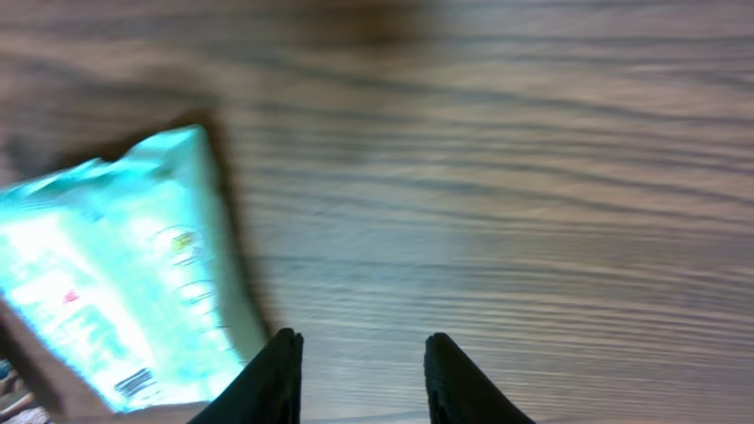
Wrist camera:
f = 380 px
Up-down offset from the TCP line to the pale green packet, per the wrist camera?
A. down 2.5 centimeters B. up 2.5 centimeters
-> B.
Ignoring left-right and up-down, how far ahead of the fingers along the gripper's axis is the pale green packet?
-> 2.0 centimeters
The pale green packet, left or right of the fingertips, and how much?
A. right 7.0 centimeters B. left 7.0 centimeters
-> B.
